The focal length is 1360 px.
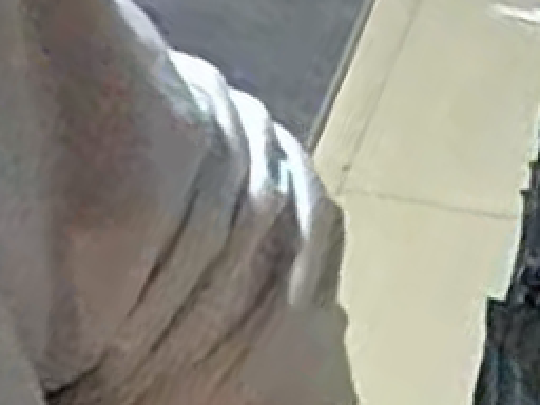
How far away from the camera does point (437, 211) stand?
1.677 metres

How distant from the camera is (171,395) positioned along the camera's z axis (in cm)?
34.9

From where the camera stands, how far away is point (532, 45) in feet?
6.828

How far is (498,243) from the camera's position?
1631mm

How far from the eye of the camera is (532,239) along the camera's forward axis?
1364mm
